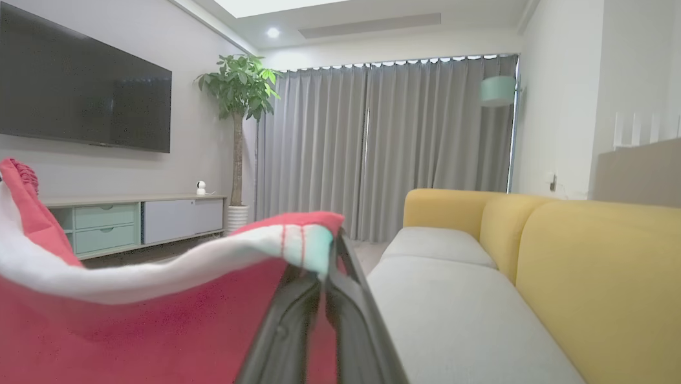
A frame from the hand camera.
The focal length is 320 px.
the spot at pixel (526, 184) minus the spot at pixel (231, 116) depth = -1.0m
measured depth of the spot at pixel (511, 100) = 2.9m
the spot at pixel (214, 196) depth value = 2.9m
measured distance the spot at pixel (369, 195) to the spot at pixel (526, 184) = 1.6m
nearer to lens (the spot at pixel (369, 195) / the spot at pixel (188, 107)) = The spot at pixel (188, 107)
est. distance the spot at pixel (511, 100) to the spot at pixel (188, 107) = 2.9m
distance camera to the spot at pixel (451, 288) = 1.0m
